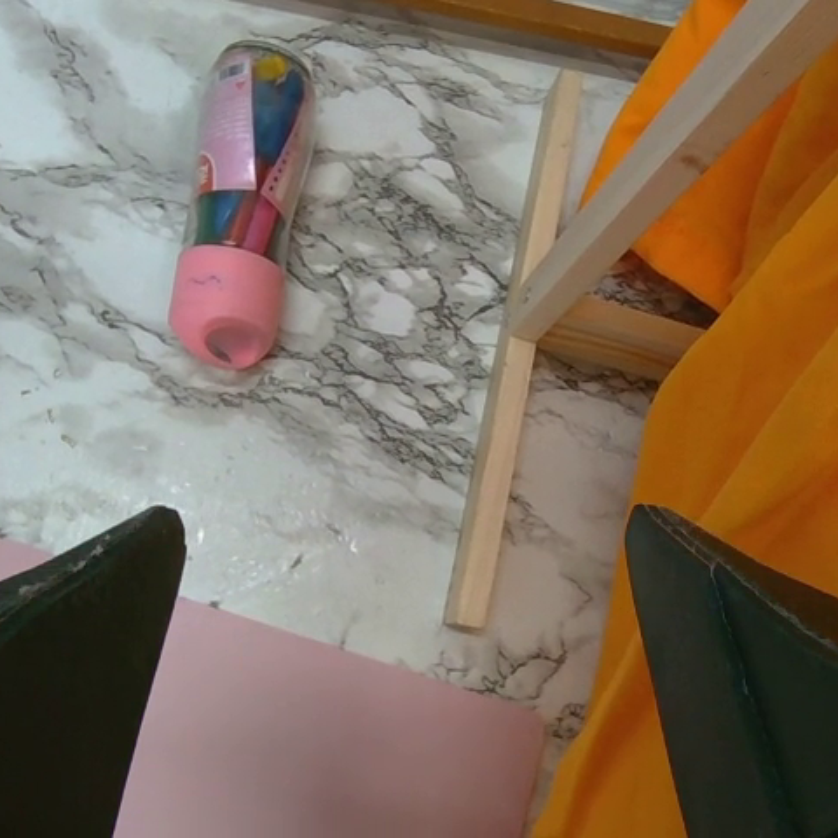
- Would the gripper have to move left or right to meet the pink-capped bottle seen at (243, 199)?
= left
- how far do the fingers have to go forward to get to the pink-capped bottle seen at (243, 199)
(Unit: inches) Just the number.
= 7.0
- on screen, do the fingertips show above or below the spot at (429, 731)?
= above
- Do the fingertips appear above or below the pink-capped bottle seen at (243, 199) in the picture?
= below
